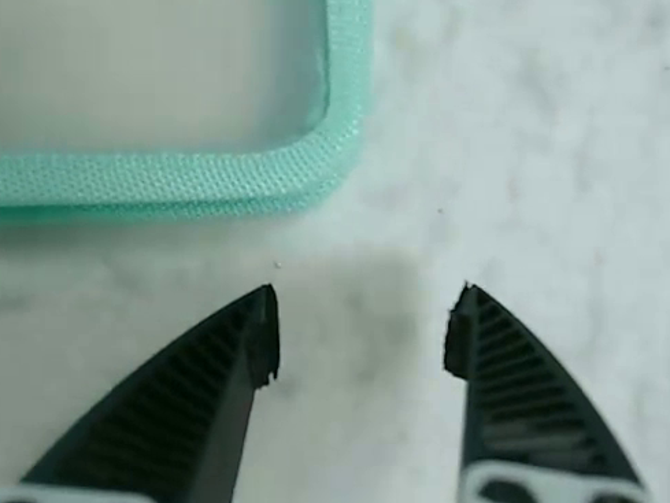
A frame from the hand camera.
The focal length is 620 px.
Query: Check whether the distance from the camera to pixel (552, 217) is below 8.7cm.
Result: No
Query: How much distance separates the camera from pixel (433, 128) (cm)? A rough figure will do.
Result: 15cm from the camera.
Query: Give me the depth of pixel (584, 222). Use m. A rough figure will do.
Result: Estimated at 0.15m.
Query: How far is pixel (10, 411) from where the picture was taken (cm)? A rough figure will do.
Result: About 14cm from the camera.
